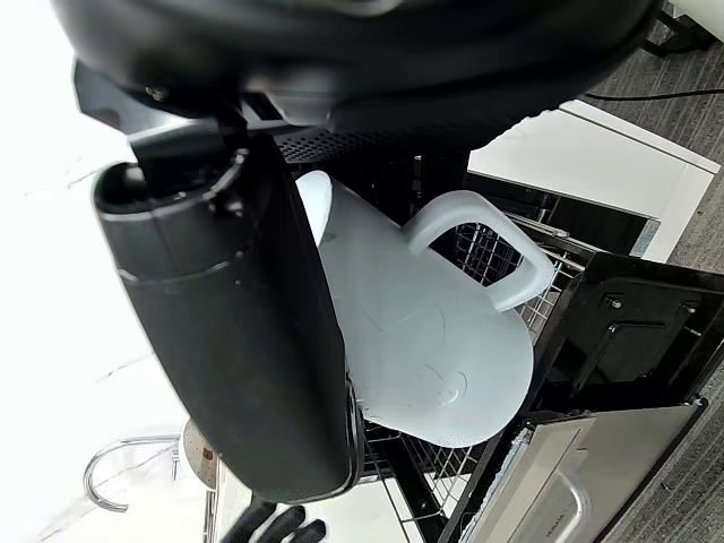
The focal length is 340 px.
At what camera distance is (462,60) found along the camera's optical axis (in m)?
0.05

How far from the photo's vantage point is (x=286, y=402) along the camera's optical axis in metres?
0.07

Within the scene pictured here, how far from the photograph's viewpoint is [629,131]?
19.33 inches

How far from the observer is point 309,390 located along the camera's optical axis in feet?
0.23

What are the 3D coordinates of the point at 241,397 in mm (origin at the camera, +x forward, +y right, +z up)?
(65, -23, -22)

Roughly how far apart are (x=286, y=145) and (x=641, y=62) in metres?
1.05

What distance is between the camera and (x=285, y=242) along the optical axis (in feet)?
0.20

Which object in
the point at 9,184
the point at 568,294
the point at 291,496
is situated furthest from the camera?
the point at 9,184

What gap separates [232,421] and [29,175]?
2.395 feet

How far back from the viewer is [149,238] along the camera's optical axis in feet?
0.17

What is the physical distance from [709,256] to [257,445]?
0.86 m

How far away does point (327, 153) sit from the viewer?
0.322ft

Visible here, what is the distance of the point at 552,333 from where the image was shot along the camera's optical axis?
28.6 cm

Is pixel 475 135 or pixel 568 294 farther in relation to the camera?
pixel 568 294

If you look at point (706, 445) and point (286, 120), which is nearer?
point (286, 120)

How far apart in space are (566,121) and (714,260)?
0.45 meters

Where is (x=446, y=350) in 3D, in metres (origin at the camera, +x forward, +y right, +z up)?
(0.124, 0.031, -0.025)
